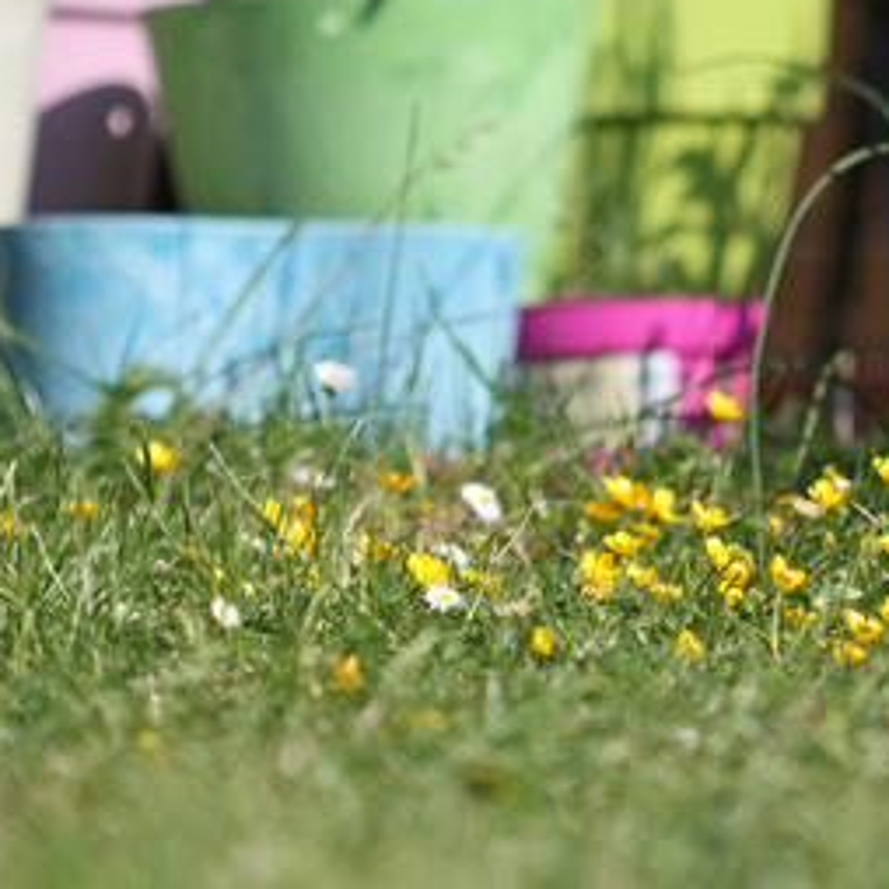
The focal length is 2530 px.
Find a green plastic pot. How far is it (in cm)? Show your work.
Location: (379, 103)
Opposite edges: (162, 89), (579, 110)
Size in the image = √((579 - 162)² + (110 - 89)²) = 418 px
True size ≈ 18.9 cm
Depth = focal length · true size / size in the image = 2530 · 18.9 / 418 = 114.4 cm
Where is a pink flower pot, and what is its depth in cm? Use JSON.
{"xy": [113, 50], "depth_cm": 124.0}
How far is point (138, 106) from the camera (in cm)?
125.5
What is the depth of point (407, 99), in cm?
114.1
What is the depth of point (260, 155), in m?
1.14
